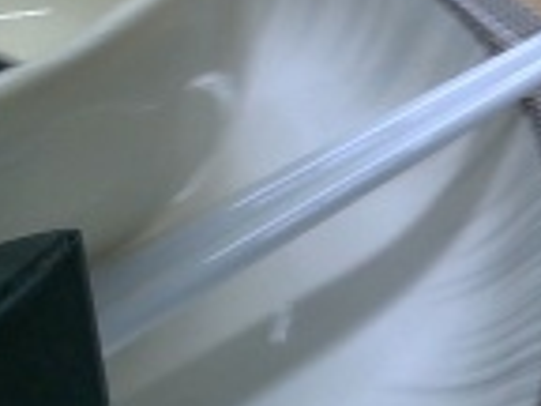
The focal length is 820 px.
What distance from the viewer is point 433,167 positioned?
15.8cm

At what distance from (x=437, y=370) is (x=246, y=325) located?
3.6 cm

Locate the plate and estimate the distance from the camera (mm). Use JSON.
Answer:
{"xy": [407, 385], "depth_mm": 133}

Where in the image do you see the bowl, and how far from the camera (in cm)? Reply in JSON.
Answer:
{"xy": [28, 140], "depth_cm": 9.3}

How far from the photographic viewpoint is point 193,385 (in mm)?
142

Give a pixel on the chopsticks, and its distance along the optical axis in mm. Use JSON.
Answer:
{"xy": [407, 140], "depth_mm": 142}

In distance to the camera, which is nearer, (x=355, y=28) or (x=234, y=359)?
(x=234, y=359)

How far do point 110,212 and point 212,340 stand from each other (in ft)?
0.141

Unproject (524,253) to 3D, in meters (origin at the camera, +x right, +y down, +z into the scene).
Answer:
(0.042, 0.008, 0.130)

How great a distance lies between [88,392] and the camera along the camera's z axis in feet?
0.286

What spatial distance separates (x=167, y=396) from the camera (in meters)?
0.142

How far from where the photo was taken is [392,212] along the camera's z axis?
0.519 feet

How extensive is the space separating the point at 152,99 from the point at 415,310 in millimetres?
63

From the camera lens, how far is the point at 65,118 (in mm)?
94

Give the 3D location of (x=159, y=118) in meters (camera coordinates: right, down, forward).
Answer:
(-0.013, -0.010, 0.110)

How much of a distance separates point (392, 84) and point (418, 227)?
0.034 m

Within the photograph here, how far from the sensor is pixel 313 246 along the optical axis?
0.158 meters

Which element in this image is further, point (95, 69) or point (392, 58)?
point (392, 58)

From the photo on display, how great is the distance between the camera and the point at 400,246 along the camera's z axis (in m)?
0.153

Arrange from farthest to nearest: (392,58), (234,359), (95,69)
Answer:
(392,58)
(234,359)
(95,69)
